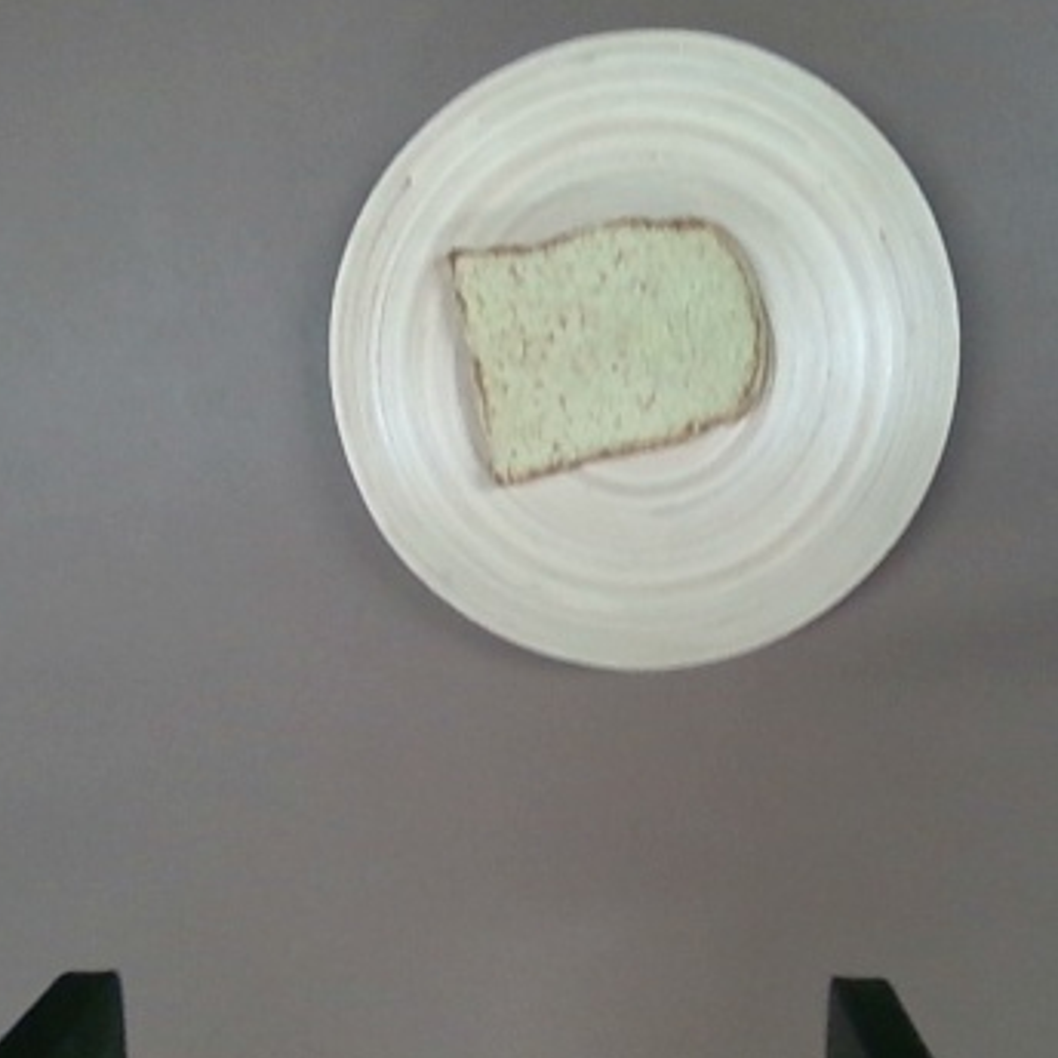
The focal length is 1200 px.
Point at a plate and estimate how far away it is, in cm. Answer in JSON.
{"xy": [681, 555], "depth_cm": 60.5}
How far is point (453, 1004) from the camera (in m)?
0.68
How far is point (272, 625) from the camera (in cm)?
65.0
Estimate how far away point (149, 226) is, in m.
0.62
